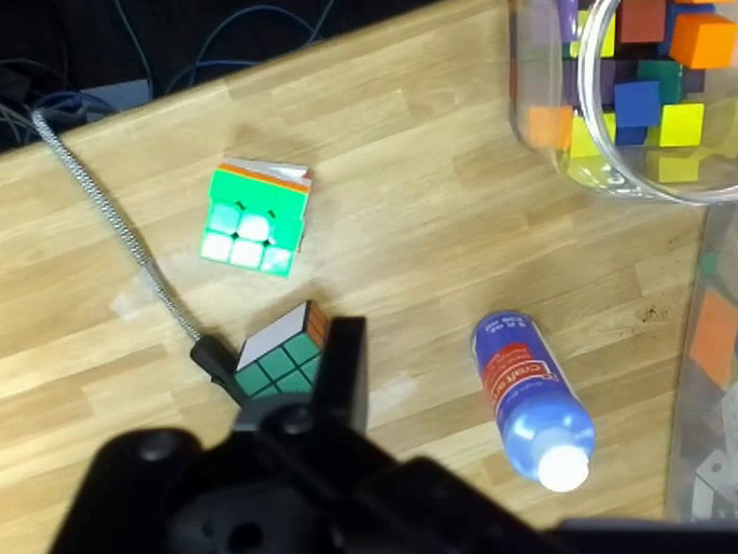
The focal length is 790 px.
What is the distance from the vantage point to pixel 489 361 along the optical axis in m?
0.497

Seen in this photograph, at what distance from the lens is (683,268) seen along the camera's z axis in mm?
539

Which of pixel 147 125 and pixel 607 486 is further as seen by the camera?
pixel 607 486

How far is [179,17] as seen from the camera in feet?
3.891

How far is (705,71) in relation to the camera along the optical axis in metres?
0.454

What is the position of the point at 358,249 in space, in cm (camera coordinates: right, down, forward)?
(-0.7, -1.9, 53.5)

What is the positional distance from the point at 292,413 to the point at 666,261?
1.555 ft

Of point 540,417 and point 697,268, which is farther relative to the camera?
point 697,268

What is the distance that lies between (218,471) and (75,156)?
17.55 inches

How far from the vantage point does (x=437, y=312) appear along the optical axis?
1.804 ft

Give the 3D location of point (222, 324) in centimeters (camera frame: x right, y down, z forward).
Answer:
(-9.9, 3.2, 55.2)

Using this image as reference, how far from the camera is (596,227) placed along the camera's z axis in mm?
529

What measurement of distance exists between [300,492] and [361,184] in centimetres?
42.4

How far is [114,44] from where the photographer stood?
3.922 ft

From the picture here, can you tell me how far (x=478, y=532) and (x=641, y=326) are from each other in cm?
50.2

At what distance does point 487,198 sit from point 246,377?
193 millimetres

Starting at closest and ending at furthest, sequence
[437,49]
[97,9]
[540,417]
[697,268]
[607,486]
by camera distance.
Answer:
[540,417] → [437,49] → [697,268] → [607,486] → [97,9]

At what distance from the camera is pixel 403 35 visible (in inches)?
19.26

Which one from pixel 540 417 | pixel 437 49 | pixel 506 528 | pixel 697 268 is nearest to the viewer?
pixel 506 528

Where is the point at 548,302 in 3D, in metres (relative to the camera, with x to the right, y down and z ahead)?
(0.127, 0.018, 0.547)

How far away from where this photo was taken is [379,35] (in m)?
0.490

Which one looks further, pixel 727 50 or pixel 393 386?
pixel 393 386

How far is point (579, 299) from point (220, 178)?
25.7 centimetres
